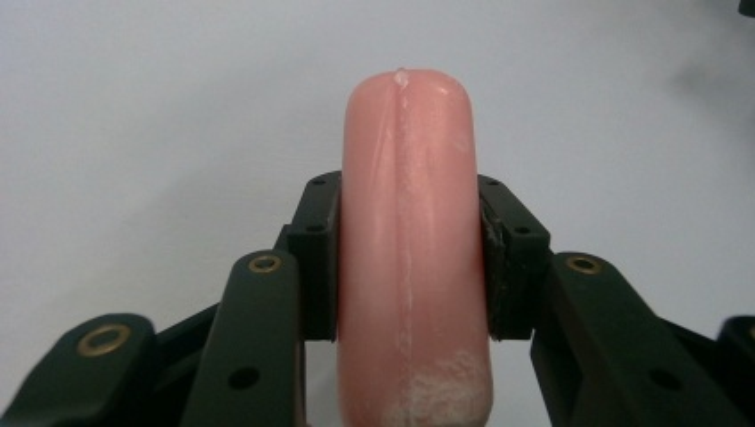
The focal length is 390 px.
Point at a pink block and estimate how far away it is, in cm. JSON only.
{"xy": [415, 381], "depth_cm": 7.2}
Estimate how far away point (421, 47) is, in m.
0.210
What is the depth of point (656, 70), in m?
0.234
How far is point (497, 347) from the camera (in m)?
0.160
